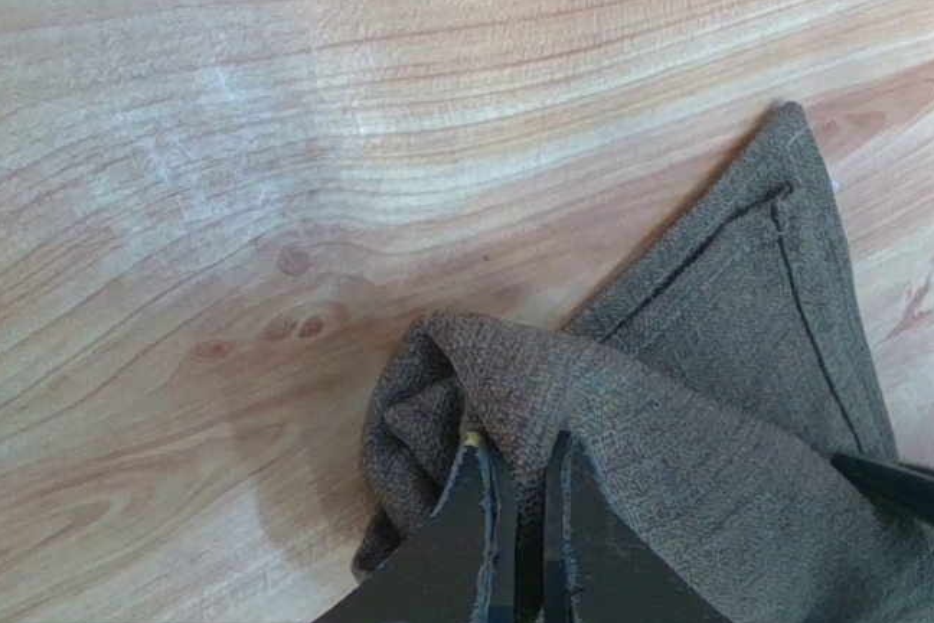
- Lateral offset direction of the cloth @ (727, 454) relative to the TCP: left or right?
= right
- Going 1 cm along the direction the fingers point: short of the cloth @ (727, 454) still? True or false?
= true
